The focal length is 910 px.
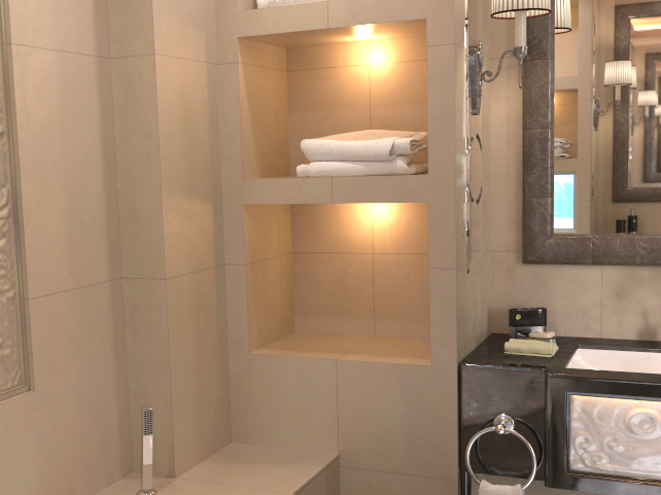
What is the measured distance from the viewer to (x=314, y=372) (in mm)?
2887

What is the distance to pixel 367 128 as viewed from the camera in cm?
314

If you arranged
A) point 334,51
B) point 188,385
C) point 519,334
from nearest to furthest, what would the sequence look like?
point 188,385
point 519,334
point 334,51

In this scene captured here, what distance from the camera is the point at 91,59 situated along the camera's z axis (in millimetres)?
2526

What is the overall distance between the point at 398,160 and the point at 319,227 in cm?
56

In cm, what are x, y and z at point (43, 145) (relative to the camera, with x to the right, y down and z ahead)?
(-75, -27, 234)

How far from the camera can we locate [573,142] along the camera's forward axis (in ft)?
9.85

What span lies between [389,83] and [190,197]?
81 centimetres

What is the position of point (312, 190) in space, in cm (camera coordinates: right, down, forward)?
(-6, -17, 283)

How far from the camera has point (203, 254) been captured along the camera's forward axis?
2.83 metres

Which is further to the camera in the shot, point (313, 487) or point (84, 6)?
point (313, 487)

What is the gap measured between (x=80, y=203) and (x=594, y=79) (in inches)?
64.6

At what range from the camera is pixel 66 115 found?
7.95ft

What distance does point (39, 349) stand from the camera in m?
2.32

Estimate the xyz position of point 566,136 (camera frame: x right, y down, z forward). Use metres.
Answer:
(0.76, -0.36, 3.01)

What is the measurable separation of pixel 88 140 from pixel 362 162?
0.83m

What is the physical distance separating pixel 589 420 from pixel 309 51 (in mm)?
1526

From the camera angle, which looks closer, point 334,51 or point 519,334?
point 519,334

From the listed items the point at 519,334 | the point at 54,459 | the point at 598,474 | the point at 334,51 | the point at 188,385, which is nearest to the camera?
the point at 54,459

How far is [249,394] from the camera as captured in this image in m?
2.98

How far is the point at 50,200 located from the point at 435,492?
4.68 feet

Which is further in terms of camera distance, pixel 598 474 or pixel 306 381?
pixel 306 381

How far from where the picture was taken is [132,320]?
268 centimetres
